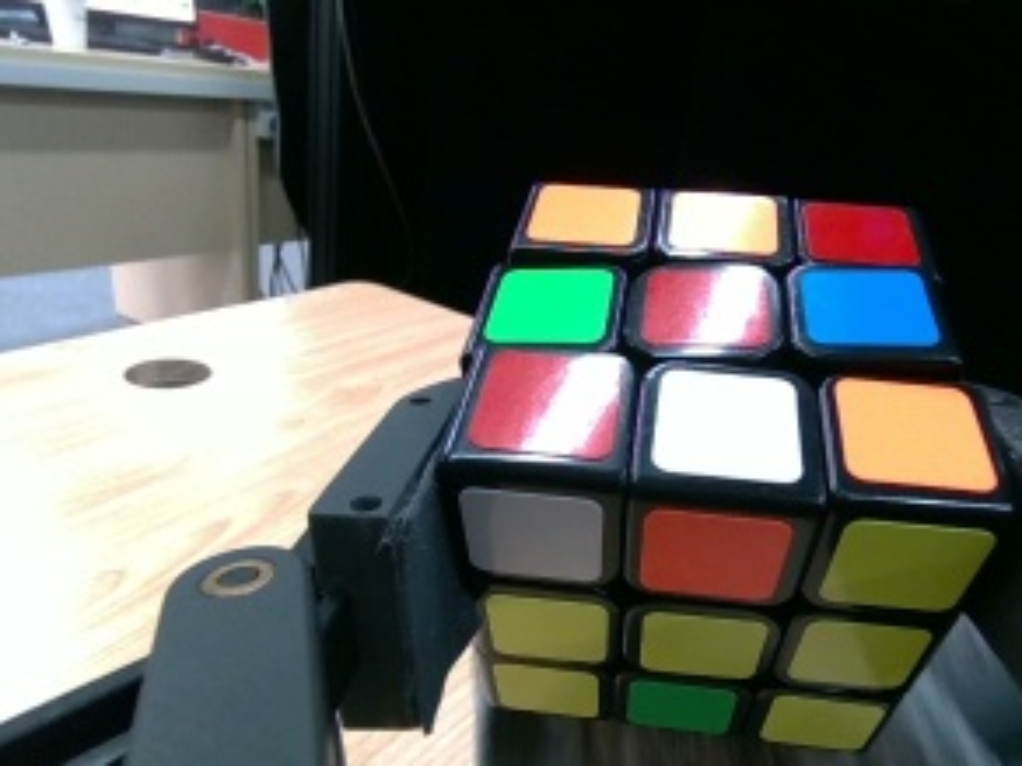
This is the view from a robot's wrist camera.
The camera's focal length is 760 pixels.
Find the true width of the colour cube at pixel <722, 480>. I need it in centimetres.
6.0
